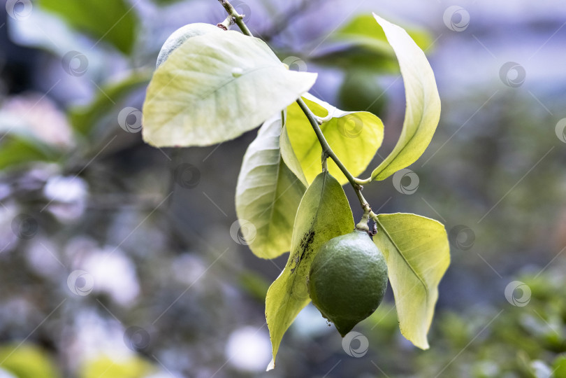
**Question:** wondering how long the green leaf at (305, 247) is
Answer in a sentence.
**Answer:** The true length of the green leaf at (305, 247), not its pixel size, is 9.6 cm.

**Question:** width of the green lime fruit at (348, 280)? Answer in a sentence.
**Answer:** Measured across, the green lime fruit at (348, 280) comes to 3.5 cm.

